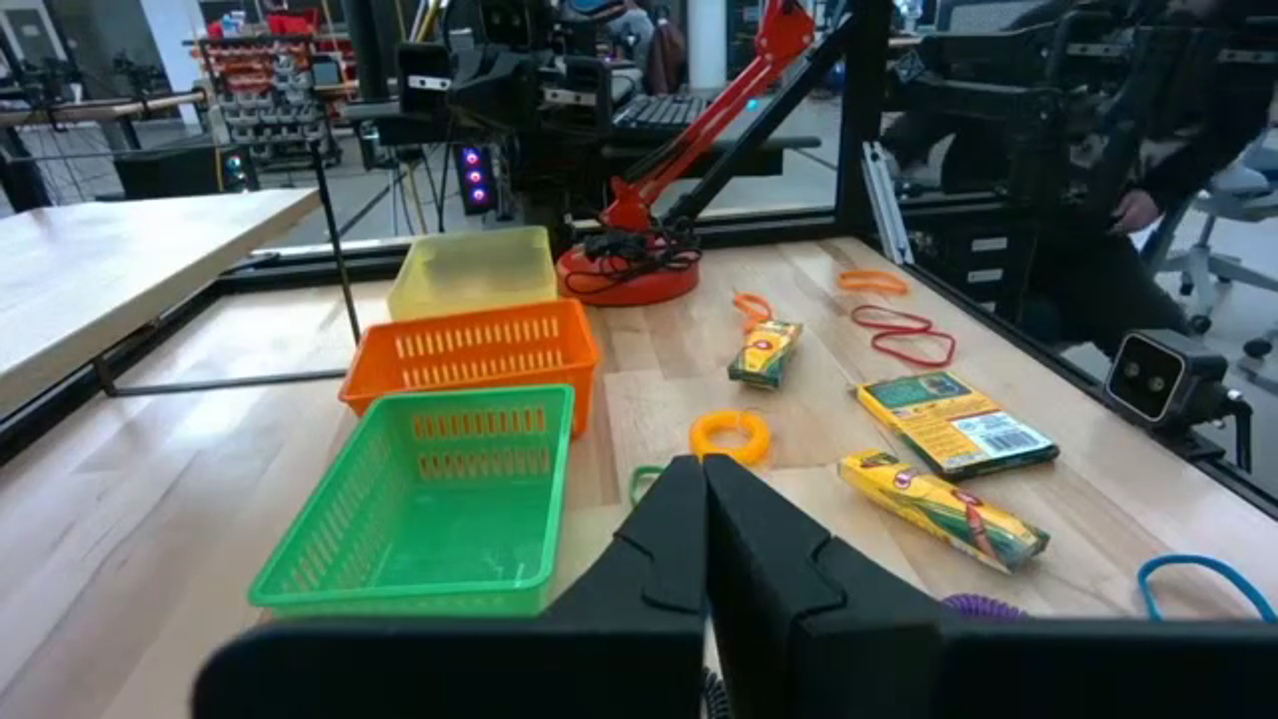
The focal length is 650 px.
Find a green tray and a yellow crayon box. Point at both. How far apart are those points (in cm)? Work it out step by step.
Green tray: at (424, 532), depth ~ 34.5 cm
Yellow crayon box: at (983, 530), depth ~ 29.4 cm
Difference in the image plane ~ 27.3 cm
Depth difference = 34.5 - 29.4 = 5.1 cm
Straight-line distance = sqrt(difference in the image plane**2 + depth difference**2) = sqrt(27.3**2 + 5.1**2) = 27.8 cm
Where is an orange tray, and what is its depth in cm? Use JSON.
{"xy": [512, 346], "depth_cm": 47.8}
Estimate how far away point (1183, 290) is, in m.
2.492
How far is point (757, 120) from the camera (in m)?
0.703
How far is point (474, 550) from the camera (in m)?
0.331
